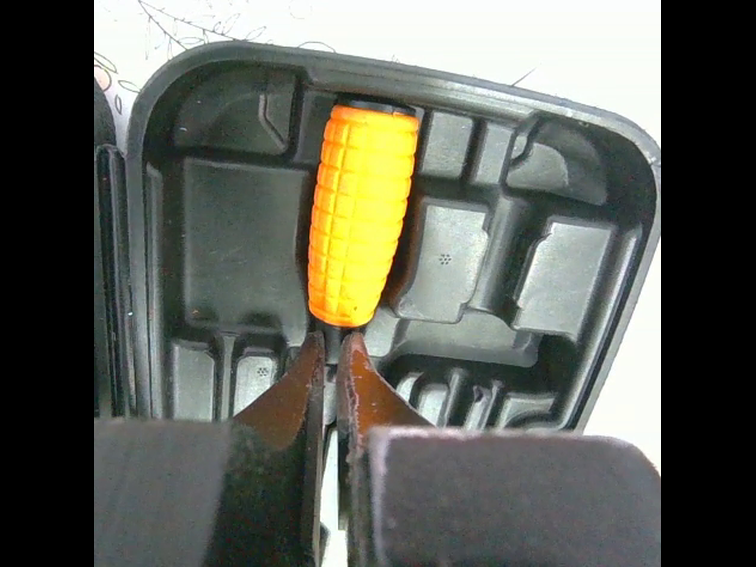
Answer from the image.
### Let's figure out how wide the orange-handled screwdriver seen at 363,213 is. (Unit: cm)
2.3 cm

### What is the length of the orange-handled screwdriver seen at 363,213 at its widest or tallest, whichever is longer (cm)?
5.3 cm

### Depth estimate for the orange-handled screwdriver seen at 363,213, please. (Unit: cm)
10.7 cm

